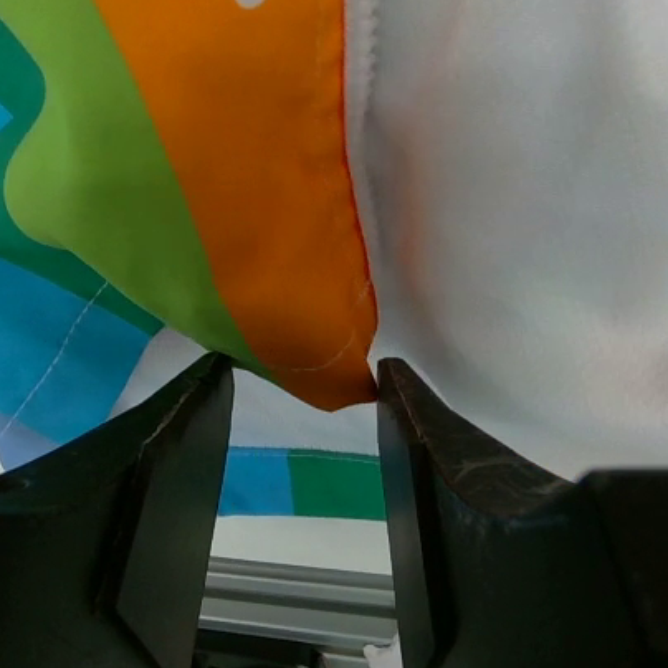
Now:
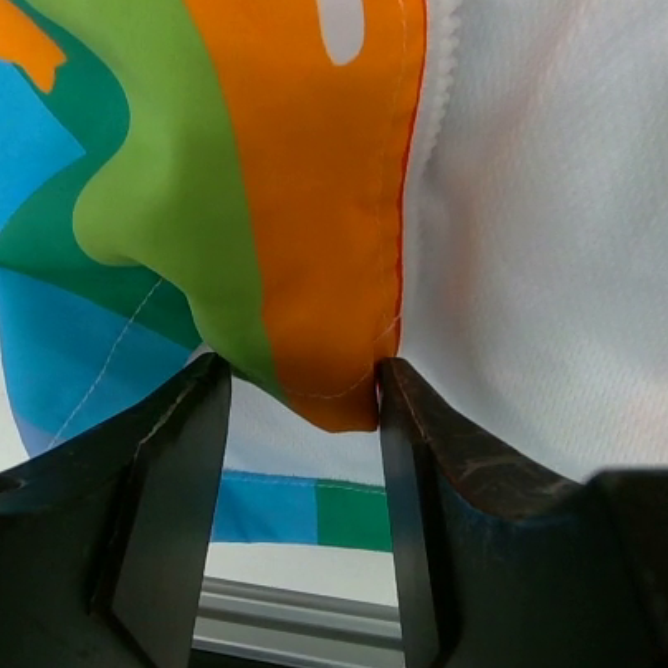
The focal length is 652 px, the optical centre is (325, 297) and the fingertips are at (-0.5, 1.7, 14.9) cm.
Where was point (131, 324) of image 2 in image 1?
[91, 306]
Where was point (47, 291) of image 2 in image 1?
out of view
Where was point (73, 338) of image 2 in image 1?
[26, 315]
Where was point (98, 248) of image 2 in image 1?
[32, 226]
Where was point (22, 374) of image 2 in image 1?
out of view
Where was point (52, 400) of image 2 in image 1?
[9, 382]
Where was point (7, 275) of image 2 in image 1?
out of view
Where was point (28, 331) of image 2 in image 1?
out of view
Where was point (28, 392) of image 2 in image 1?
out of view
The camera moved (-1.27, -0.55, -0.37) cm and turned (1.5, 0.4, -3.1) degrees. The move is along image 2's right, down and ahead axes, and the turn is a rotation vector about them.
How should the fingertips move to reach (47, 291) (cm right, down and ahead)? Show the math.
Same point in image 1: out of view, so can't triangulate
Estimated depth: about 16.3 cm
Right of the camera = (x - centre x) * depth / focal length = (47 - 325) * 16.3 / 652 = -7.0 cm
Down from the camera = (y - centre y) * depth / focal length = (291 - 297) * 16.3 / 652 = -0.2 cm
From the fingertips = (right, down, depth) - fingertips = (-7.0, -0.2, 16.3) - (-0.5, 1.7, 14.9) = (-6.5, -1.9, 1.4) cm
Is that point where the fingertips would close? no
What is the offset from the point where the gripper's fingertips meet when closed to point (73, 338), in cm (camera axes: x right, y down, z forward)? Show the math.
Same point in image 1: (26, 315)
Lens distortion: small
With the camera's turn undone = (26, 315) rotated by (-1.5, -0.4, 3.1) degrees = (19, 316)
Disparity in x = 19 - 73 = -54 px
Pixels from centre = 19 - 325 = -306 px
Depth = (focal length * move right - pixels from centre * move ahead) / disparity = (652 * (-1.27) - (-306) * (-0.37)) / (-54) = (-828.04 - 113.22) / (-54) = -941.26 / (-54) = 17.4 cm
Right of the camera = (x - centre x) * depth / focal length = (73 - 325) * 17.4 / 652 = -6.7 cm
Down from the camera = (y - centre y) * depth / focal length = (338 - 297) * 17.4 / 652 = 1.1 cm
From the fingertips = (right, down, depth) - fingertips = (-6.7, 1.1, 17.4) - (-0.5, 1.7, 14.9) = (-6.2, -0.6, 2.5) cm
Is that point where the fingertips would close? no
